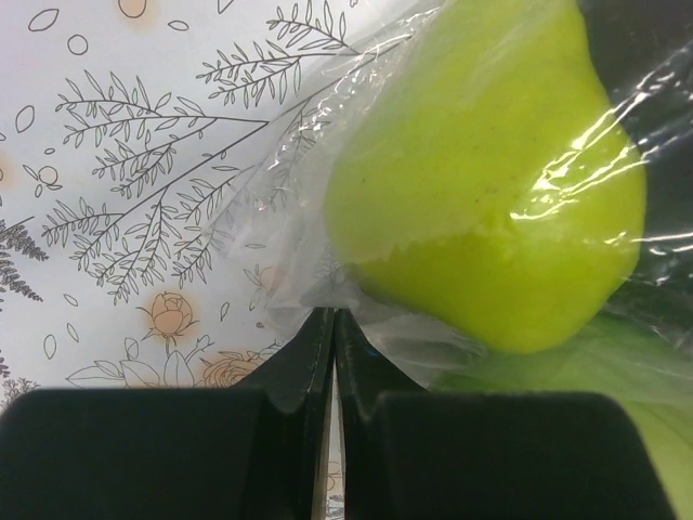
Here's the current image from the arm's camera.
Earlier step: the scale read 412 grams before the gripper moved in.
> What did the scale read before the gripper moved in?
The scale read 412 grams.
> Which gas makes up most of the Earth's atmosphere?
Nitrogen
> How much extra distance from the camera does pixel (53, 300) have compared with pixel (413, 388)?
About 3 in.
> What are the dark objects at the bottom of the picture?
The gripper's fingers
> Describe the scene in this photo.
A dark two-fingered gripper reaches over a white surface printed with line drawings of leaves and flowers. Next to it is a yellow-green, fruit-like object in or under clear, shiny plastic. Something else green shows in the lower right corner.
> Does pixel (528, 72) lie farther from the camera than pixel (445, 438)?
Yes.
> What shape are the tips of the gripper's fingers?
They narrow to points.
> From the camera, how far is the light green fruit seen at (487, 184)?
About 3 in.
